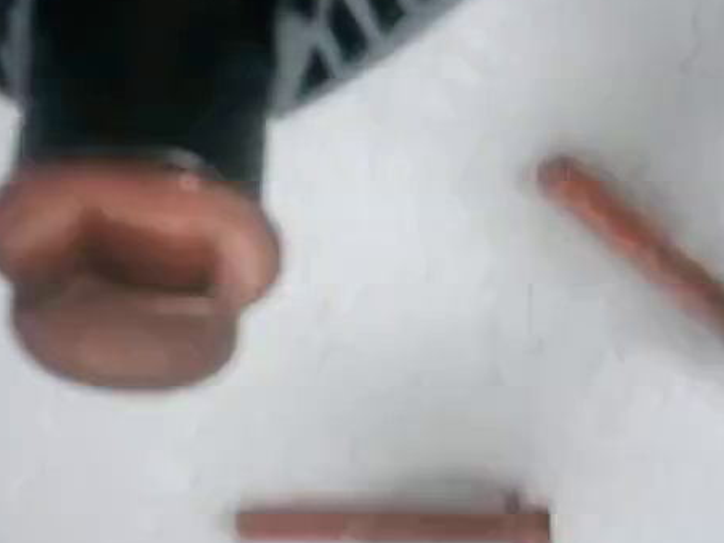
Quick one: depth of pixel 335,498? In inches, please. 11.0
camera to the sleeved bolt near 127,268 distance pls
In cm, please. 9.4
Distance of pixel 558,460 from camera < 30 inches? Yep.
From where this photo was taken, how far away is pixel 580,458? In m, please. 0.278
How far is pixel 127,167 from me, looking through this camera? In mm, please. 88
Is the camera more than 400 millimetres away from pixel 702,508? Nope.
